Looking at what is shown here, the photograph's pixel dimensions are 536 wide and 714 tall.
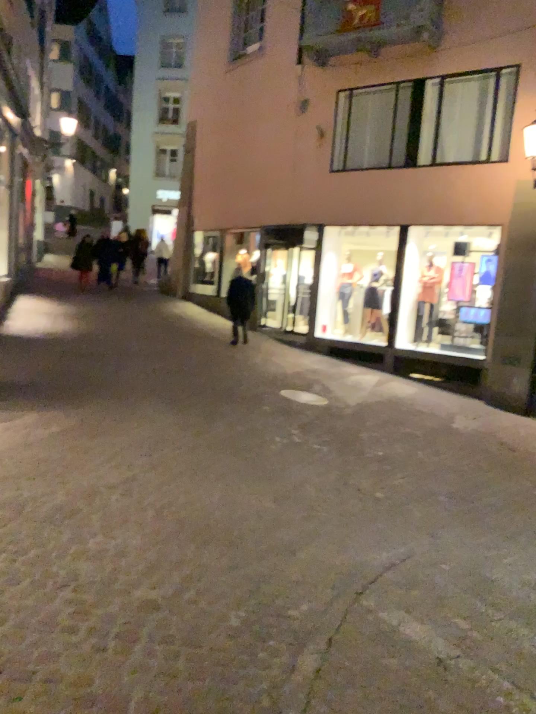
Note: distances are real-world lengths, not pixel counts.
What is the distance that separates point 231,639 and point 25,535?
1.28 meters

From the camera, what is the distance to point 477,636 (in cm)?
289

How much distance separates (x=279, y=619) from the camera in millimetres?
2723

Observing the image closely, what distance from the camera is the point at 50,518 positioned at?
3.35m

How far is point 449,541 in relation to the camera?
4391mm

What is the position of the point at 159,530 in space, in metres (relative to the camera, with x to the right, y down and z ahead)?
(-0.62, 1.04, 3.45)

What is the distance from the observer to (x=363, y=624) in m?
2.81

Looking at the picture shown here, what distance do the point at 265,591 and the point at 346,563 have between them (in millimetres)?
752

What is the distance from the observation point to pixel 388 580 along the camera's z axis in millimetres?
3420

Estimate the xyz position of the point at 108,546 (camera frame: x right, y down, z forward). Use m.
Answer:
(-0.82, 1.03, 3.12)

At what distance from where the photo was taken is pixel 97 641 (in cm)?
230

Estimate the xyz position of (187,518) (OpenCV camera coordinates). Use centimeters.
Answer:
(-49, 104, 369)

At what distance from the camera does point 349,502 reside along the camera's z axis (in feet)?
15.5

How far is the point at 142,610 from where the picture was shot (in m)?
2.57
